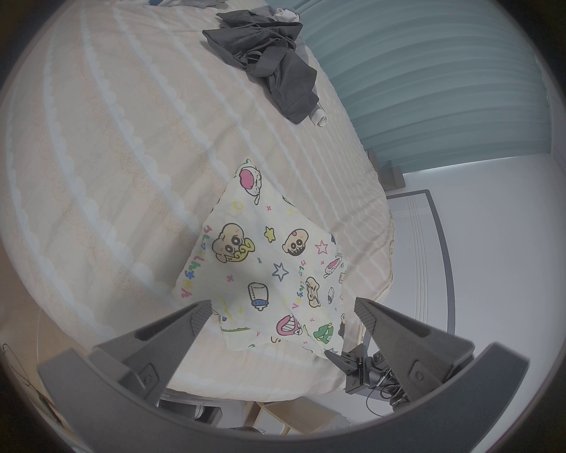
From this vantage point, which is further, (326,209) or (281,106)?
(326,209)

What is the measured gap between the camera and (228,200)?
17.1 cm

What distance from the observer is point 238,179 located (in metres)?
0.181

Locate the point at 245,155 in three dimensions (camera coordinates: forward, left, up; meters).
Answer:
(0.223, 0.059, 0.112)

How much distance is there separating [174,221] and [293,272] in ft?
0.547

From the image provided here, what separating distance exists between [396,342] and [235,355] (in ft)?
0.694

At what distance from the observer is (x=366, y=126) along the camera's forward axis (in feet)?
3.677

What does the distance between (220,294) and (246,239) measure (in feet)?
0.217

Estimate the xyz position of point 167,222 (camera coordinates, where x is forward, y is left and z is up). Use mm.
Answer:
(139, 122, 4)

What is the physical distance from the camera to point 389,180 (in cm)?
124.2

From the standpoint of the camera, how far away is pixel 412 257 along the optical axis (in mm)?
757

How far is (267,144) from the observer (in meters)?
0.262

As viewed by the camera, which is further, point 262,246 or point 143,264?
point 262,246

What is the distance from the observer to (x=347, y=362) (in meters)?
0.220

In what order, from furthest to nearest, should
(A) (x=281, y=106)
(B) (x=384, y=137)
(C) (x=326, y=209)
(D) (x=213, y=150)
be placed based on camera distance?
(B) (x=384, y=137) > (C) (x=326, y=209) > (A) (x=281, y=106) > (D) (x=213, y=150)

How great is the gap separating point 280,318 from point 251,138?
0.277m

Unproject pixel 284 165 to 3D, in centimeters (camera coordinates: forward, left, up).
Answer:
(29.0, -0.3, 12.1)

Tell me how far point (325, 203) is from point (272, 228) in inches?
9.30

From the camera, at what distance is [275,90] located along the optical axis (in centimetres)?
25.5

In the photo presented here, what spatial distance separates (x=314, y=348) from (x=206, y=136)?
0.372 metres

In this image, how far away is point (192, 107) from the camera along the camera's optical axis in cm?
16.0

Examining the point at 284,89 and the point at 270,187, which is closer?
the point at 270,187

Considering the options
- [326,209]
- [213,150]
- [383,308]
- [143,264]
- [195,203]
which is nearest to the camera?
[383,308]
